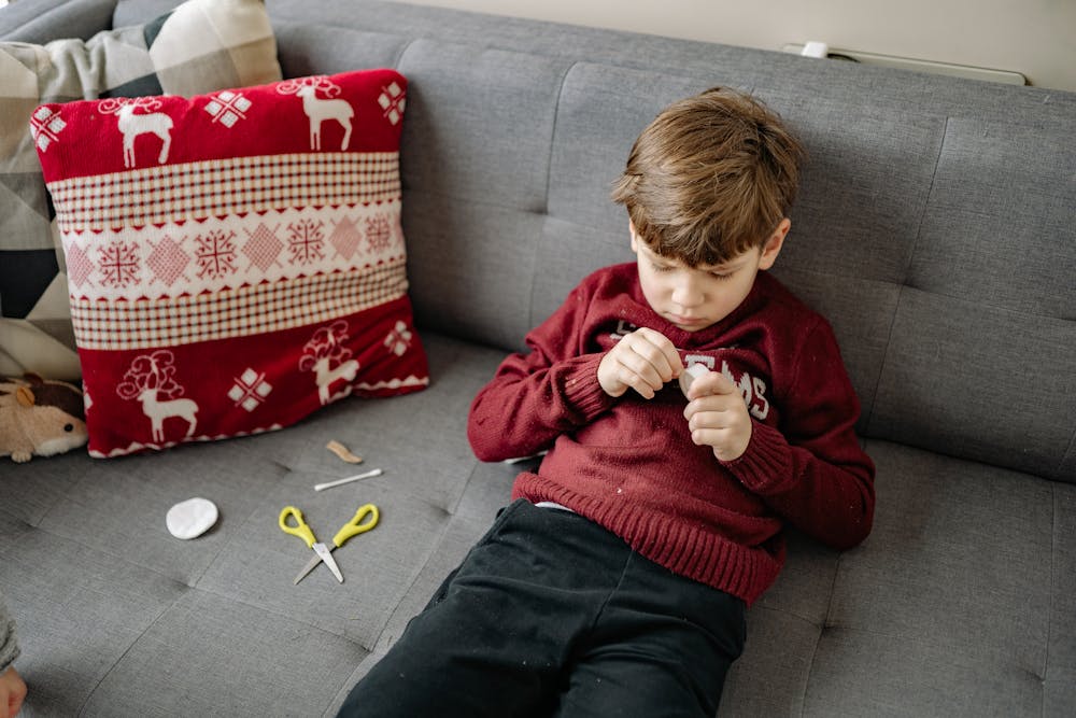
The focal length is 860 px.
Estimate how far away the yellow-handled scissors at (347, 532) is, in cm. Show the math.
Opposite edges: (375, 504), (295, 585)
Real size parallel to the image plane ≈ 16.6 cm
Size in pixels = √((375 - 295)² + (585 - 504)²) = 114 px
Distance = focal length · real size / size in pixels = 860 · 16.6 / 114 = 125.2 cm
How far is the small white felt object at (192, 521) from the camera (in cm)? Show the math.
Opposite edges: (165, 518), (219, 518)
Real size parallel to the image plane ≈ 8.1 cm
Size in pixels = 219 - 165 = 54 px
Distance = focal length · real size / size in pixels = 860 · 8.1 / 54 = 129.0 cm
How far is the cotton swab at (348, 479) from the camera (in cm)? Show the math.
Opposite edges: (313, 489), (384, 470)
Real size parallel to the image plane ≈ 11.4 cm
Size in pixels = √((384 - 313)² + (489 - 470)²) = 73 px
Distance = focal length · real size / size in pixels = 860 · 11.4 / 73 = 134.3 cm
